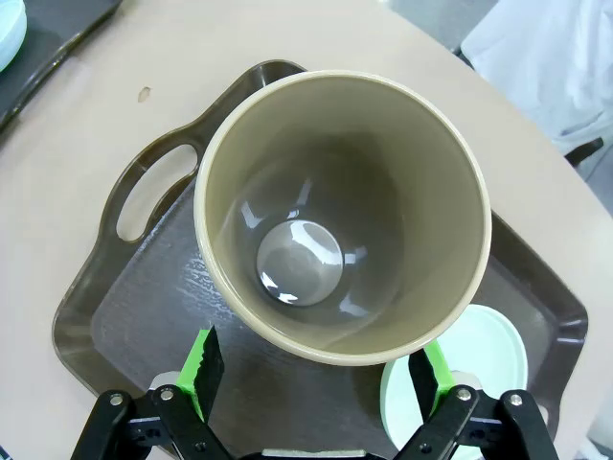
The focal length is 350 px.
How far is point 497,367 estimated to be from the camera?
0.219 m

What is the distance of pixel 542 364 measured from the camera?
265 millimetres

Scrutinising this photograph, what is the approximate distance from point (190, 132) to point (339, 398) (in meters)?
0.223

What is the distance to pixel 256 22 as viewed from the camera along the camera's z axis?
11.32 inches

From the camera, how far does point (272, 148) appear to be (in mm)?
116

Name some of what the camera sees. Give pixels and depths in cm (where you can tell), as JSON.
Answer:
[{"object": "mint green bowl", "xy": [474, 368]}, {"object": "tray", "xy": [97, 317], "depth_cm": 22.5}, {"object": "brown tumbler", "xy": [340, 212]}]

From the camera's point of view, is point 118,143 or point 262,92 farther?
point 118,143

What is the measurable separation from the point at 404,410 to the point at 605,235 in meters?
0.330

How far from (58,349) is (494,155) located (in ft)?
1.321

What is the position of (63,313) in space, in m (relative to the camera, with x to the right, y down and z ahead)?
(-0.175, 0.055, 0.203)

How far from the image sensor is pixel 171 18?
27.9cm

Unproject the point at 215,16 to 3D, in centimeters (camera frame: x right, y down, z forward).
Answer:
(-8.9, -21.5, 28.4)

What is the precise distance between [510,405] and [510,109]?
13.07 inches

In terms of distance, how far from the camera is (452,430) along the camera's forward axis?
7.4 cm

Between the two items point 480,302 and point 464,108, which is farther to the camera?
point 464,108

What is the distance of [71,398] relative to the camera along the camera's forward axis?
0.701ft

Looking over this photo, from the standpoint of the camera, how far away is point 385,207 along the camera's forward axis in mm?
137

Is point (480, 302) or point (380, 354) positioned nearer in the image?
point (380, 354)
